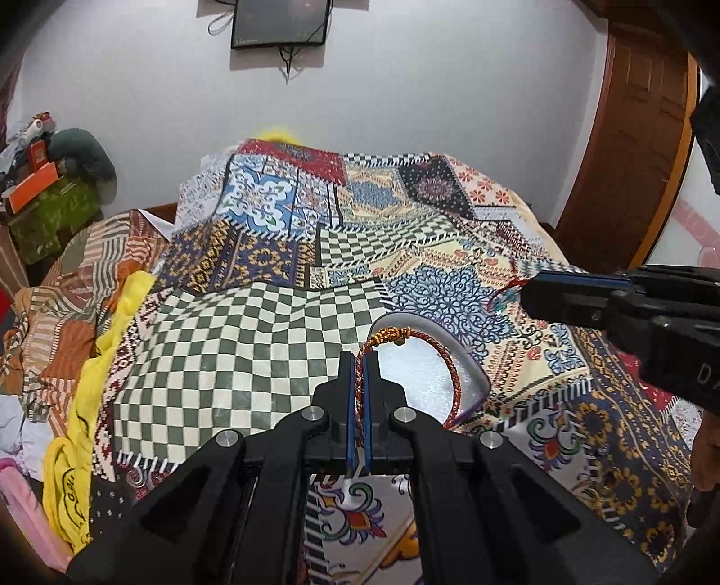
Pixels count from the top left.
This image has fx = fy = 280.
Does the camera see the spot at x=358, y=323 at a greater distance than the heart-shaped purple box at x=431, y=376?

Yes.

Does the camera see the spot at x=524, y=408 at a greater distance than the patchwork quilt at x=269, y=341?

No.

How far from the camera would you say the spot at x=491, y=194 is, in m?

0.602m.

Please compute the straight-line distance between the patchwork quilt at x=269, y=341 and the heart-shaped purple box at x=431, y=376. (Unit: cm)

13.2cm.

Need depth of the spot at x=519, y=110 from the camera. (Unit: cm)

119.1cm.

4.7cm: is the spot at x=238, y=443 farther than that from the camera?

Yes.

